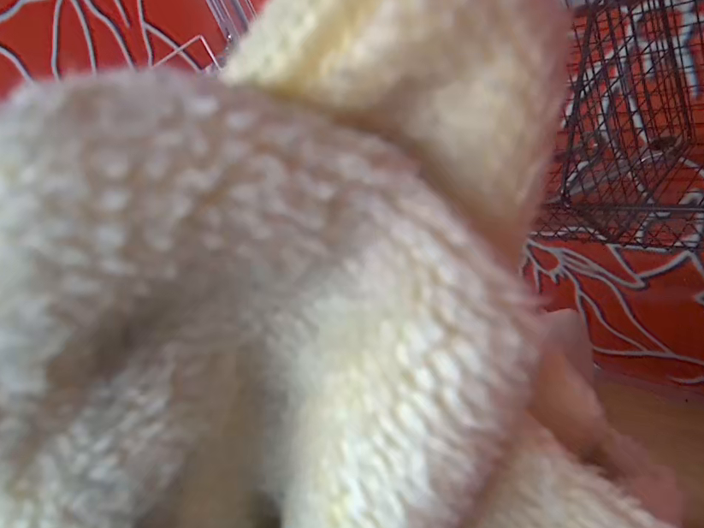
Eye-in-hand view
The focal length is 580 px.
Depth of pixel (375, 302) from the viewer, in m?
0.06 m

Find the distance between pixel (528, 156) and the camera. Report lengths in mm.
68 mm

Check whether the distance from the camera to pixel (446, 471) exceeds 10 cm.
No

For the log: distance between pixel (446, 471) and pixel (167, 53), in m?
0.74 m

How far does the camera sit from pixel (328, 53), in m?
0.06 m

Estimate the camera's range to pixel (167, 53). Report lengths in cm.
72 cm

